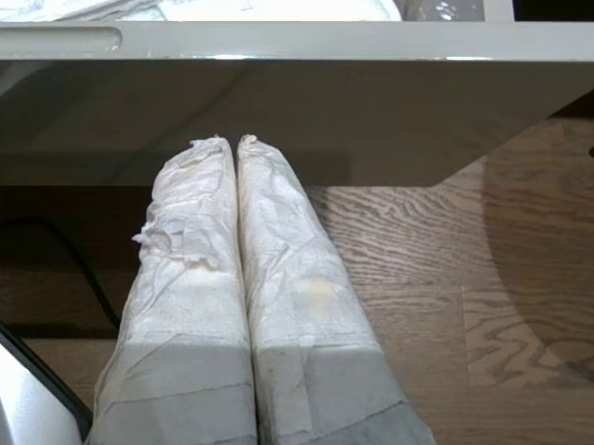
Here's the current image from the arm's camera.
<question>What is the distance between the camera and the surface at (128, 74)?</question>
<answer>27.6 centimeters.</answer>
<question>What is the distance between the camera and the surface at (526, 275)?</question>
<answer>87.8 centimeters.</answer>
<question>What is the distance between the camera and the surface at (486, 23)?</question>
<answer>29.2 centimeters.</answer>
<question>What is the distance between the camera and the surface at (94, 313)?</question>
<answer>80.0 centimeters.</answer>
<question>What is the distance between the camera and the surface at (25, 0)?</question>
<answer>41.8 centimeters.</answer>
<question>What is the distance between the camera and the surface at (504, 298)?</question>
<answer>86.8 centimeters.</answer>
